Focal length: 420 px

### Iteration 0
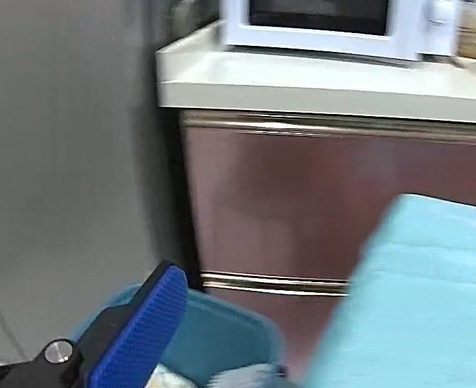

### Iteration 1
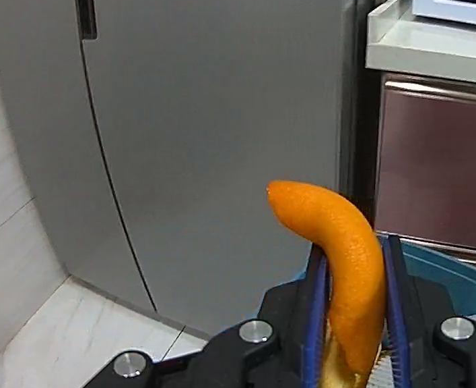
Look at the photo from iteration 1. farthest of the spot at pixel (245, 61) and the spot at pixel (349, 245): The spot at pixel (245, 61)
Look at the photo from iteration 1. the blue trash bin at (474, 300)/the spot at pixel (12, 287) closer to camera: The blue trash bin at (474, 300)
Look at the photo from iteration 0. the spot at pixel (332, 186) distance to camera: 0.627 metres
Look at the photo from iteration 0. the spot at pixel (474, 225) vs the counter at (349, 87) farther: The counter at (349, 87)
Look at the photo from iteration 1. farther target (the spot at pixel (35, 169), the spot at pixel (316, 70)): The spot at pixel (35, 169)
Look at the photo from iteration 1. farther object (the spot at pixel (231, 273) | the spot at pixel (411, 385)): The spot at pixel (231, 273)
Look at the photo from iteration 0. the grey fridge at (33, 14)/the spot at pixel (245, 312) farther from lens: The grey fridge at (33, 14)
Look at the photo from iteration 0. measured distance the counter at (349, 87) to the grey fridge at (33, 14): 0.473 metres
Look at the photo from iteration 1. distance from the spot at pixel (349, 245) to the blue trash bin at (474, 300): 0.362 metres
